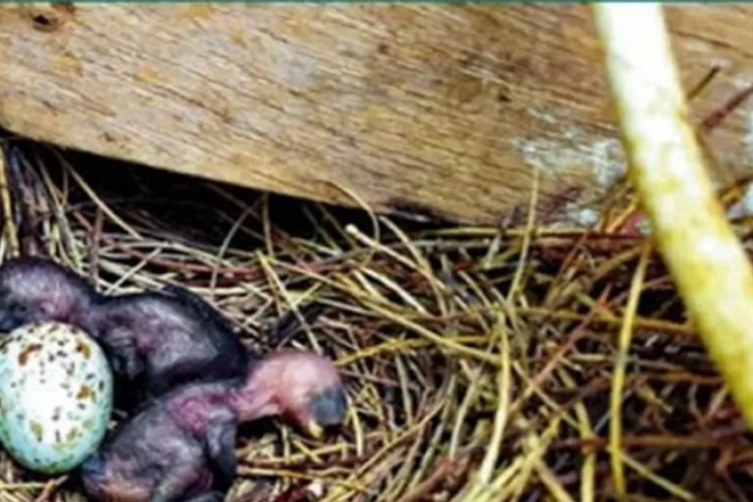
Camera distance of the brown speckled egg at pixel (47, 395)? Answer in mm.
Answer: 419
